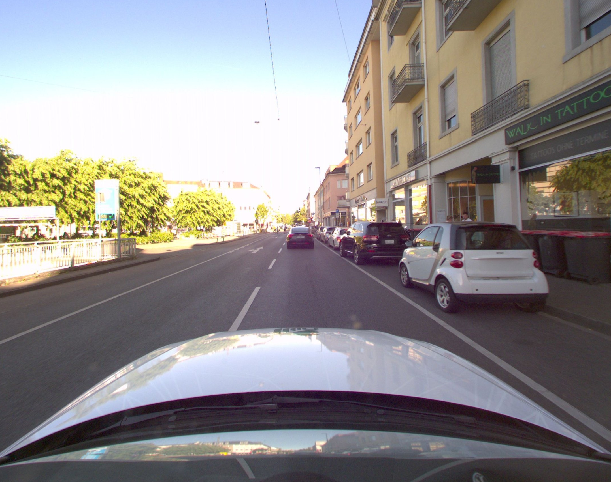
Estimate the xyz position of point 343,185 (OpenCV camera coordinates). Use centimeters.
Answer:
(716, -1049, 5228)

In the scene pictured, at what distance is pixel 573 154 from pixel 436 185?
646 centimetres

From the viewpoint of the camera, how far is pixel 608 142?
636 centimetres

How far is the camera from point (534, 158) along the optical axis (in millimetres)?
8363

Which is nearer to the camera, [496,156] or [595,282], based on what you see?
[595,282]

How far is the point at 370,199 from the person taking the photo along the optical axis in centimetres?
2493

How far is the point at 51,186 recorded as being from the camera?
1773cm

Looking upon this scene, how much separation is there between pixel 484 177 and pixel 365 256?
462 cm

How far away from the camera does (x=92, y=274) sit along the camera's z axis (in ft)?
32.4

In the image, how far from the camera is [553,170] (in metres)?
10.5

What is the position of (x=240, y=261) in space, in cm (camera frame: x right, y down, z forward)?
(-292, 89, 1208)

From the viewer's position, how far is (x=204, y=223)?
35325 millimetres

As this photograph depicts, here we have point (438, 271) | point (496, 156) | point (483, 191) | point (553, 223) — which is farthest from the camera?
point (483, 191)

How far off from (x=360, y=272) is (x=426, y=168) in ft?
27.7

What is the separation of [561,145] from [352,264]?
271 inches

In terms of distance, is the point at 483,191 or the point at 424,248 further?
the point at 483,191

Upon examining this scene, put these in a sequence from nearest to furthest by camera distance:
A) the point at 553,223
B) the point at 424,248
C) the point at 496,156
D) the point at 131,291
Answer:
the point at 424,248, the point at 131,291, the point at 553,223, the point at 496,156

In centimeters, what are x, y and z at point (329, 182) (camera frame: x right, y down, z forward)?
(463, -1149, 5430)

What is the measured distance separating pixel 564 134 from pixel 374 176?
54.1 ft

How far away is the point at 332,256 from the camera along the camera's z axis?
13705 mm

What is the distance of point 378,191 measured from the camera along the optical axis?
75.5 feet

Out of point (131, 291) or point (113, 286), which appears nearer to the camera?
point (131, 291)

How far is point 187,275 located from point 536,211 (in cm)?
1135
